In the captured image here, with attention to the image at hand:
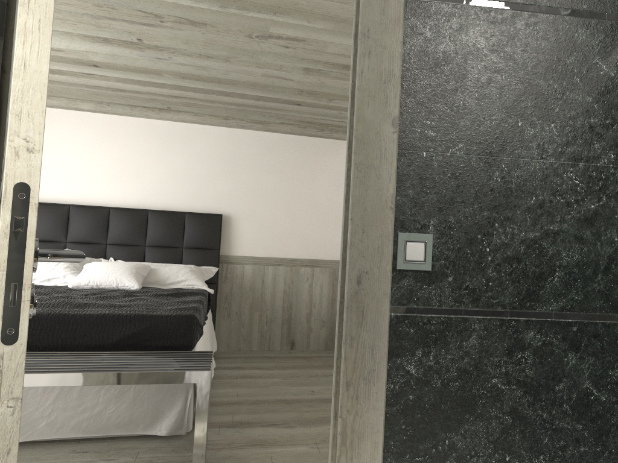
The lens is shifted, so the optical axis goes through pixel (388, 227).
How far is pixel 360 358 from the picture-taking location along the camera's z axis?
180 centimetres

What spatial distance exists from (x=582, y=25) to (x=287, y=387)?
3.92 m

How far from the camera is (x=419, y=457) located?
5.99 ft

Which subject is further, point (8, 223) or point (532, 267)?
point (532, 267)

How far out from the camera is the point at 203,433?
2.91 meters

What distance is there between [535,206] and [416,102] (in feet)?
1.87

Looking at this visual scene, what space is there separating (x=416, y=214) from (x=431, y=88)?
1.50 ft

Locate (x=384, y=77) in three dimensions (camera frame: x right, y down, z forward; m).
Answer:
(-0.01, -0.53, 1.85)

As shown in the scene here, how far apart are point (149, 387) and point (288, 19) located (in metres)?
2.58

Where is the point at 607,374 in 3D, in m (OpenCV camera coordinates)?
(0.80, 0.54, 1.92)

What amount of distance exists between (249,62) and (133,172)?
257cm

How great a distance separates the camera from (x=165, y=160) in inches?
244

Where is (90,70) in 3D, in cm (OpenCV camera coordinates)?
(-272, -143, 481)

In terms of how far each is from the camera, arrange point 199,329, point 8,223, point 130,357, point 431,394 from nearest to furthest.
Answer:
point 8,223, point 431,394, point 130,357, point 199,329

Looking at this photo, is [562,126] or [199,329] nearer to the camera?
[562,126]

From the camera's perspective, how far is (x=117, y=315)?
11.1ft

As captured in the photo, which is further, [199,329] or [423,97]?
[199,329]

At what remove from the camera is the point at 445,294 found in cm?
186

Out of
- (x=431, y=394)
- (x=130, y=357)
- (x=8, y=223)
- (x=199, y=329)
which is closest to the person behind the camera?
(x=8, y=223)

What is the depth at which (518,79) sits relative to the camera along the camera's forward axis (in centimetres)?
193

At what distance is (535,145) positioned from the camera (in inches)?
75.8

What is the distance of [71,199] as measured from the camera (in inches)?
232

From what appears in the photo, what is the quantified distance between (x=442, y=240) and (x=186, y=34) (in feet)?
9.81
